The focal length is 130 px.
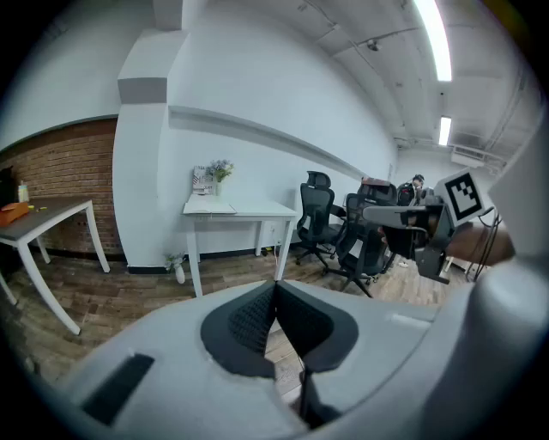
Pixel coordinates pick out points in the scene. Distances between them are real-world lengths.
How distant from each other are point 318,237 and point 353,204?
1.753ft

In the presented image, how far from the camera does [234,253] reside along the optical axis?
5.005 ft

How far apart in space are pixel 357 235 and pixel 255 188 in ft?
3.699

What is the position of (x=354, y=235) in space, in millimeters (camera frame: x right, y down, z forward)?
(732, 160, 1074)

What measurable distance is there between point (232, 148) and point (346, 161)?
1671 millimetres

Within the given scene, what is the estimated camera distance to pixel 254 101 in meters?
0.930

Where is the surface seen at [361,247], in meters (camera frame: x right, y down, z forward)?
(0.750, 0.248, 0.986)

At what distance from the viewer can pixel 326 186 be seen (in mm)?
1266

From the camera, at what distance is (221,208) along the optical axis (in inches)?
30.35

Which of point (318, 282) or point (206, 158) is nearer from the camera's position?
point (206, 158)

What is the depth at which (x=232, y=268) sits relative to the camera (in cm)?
133.2

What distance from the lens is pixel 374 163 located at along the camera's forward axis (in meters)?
2.328

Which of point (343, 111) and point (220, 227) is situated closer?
point (220, 227)

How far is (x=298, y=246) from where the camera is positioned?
6.604ft

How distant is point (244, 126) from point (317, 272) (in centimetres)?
183.5

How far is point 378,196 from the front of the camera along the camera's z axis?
825 millimetres

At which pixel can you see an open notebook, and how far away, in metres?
[208,207], 0.729 metres

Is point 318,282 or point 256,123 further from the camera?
point 318,282
